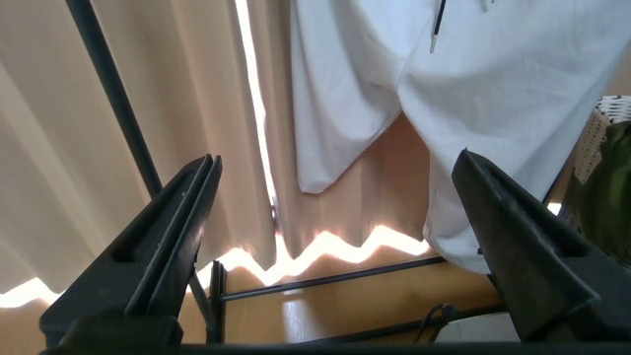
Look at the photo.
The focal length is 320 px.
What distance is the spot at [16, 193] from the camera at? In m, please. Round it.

0.68 metres

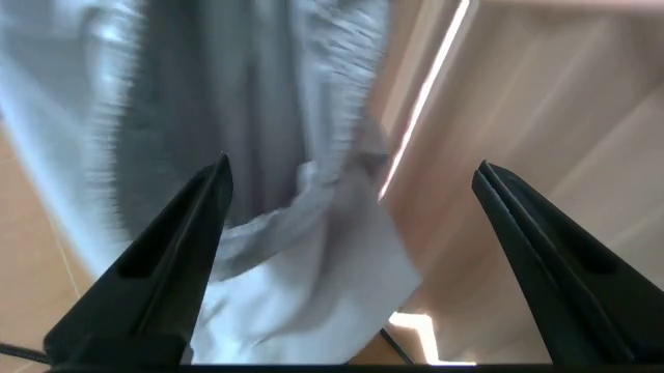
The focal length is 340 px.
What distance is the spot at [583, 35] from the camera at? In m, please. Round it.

0.41 metres

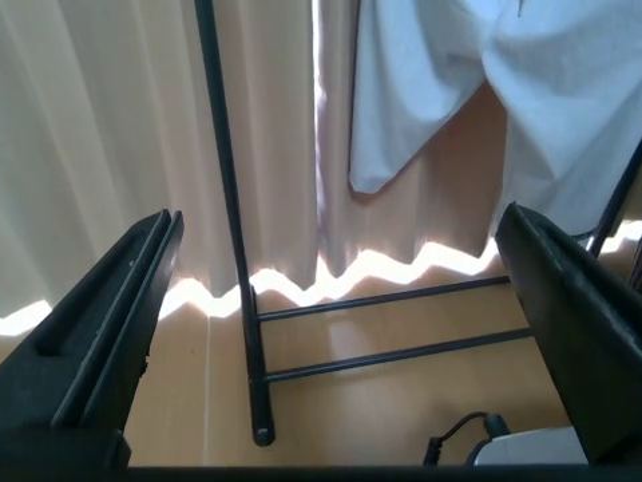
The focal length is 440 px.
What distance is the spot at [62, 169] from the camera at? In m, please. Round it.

0.81 metres

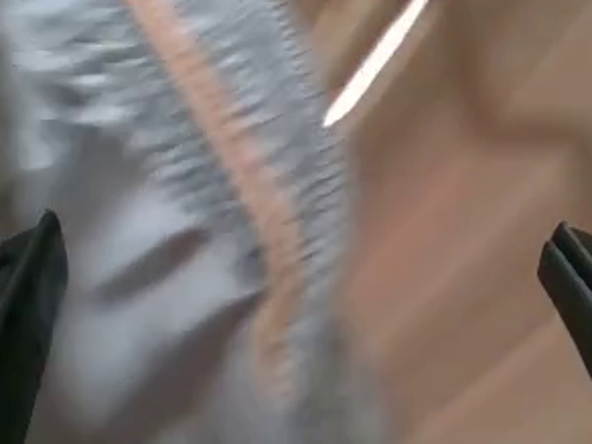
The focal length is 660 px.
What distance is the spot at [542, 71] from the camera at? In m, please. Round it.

0.51 metres

